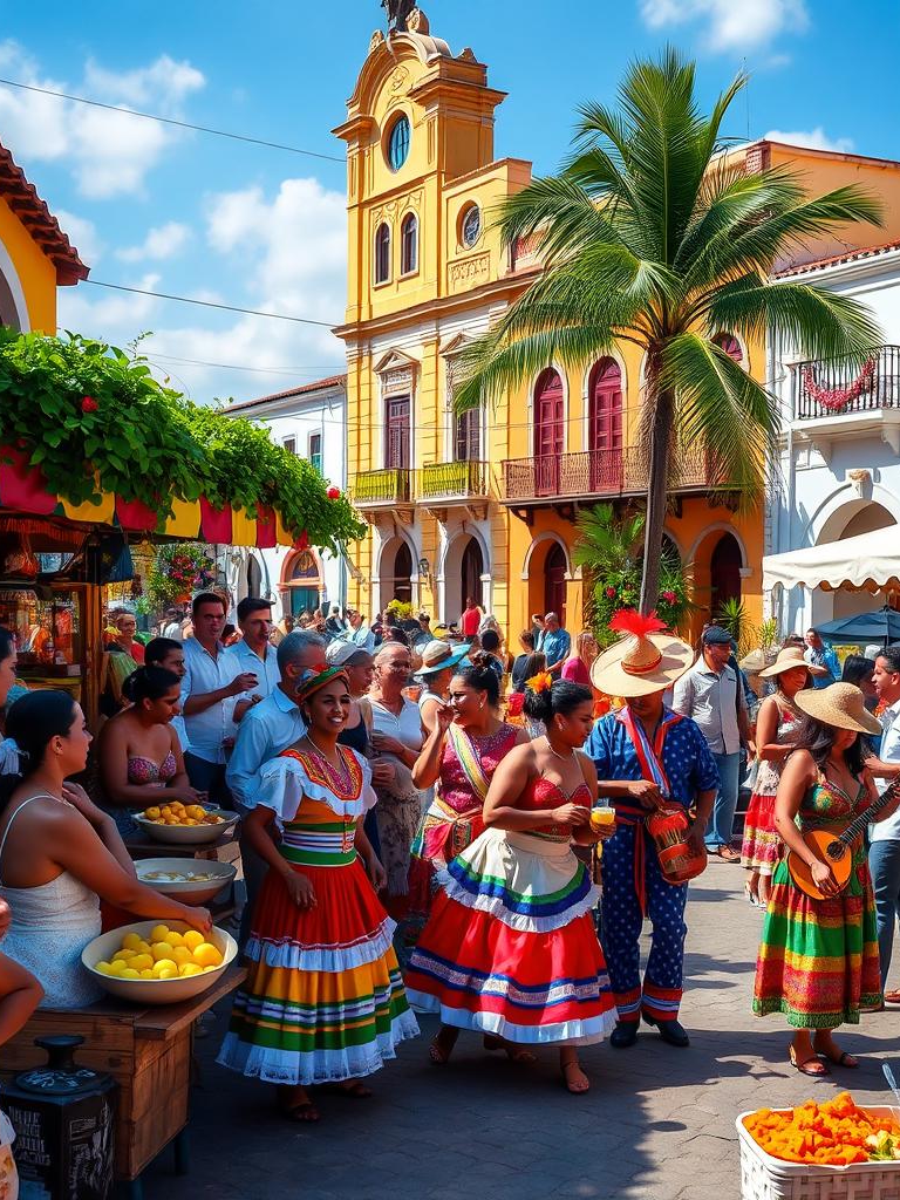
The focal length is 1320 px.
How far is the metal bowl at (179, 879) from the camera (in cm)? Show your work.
Edge pixels: (135, 870), (235, 877)
Actual size: about 38.3 cm
Size in the image = sqrt((235 - 135)^2 + (877 - 870)^2) = 100 px
Depth = focal length * actual size / size in the image = 1320 * 38.3 / 100 = 505.6 cm
